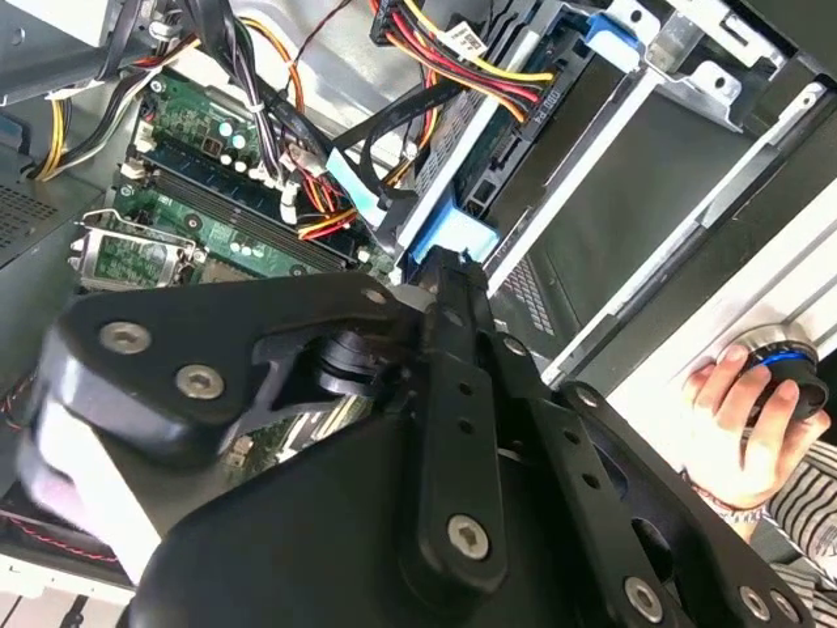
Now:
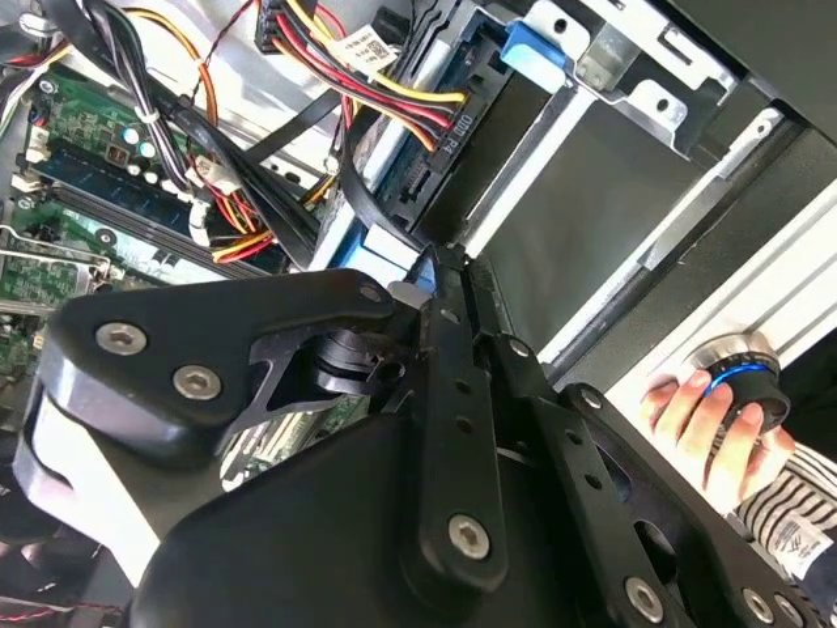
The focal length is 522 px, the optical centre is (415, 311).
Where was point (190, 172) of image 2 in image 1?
[284, 157]
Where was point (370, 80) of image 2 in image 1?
[471, 64]
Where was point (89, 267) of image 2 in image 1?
[177, 249]
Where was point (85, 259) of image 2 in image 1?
[174, 242]
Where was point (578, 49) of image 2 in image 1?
[649, 35]
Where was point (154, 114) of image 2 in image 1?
[261, 105]
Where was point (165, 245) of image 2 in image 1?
[246, 229]
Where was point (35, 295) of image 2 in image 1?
[126, 275]
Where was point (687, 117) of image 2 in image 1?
[741, 92]
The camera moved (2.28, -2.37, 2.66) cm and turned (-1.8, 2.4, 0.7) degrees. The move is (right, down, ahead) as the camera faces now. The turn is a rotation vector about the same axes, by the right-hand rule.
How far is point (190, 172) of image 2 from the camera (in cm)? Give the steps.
Same point in image 1: (284, 157)
Lens distortion: small
Without the rotation = (284, 157) rotated by (1.8, -2.4, -0.7) degrees = (257, 139)
Parallax in x = 257 - 190 = 67 px
Pixels from centre = 257 - 415 = -158 px
Depth = (focal length · move right - pixels from centre · move ahead) / parallax = (522 · 2.28 - (-158) · 2.66) / 67 = (1190.16 - (-420.28)) / 67 = 1610.44 / 67 = 24.0 cm
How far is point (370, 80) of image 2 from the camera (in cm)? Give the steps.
Same point in image 1: (471, 64)
Lens distortion: small
Without the rotation = (471, 64) rotated by (1.8, -2.4, -0.7) degrees = (447, 44)
Parallax in x = 447 - 370 = 77 px
Pixels from centre = 447 - 415 = 32 px
Depth = (focal length · move right - pixels from centre · move ahead) / parallax = (522 · 2.28 - 32 · 2.66) / 77 = (1190.16 - 85.12) / 77 = 1105.04 / 77 = 14.4 cm
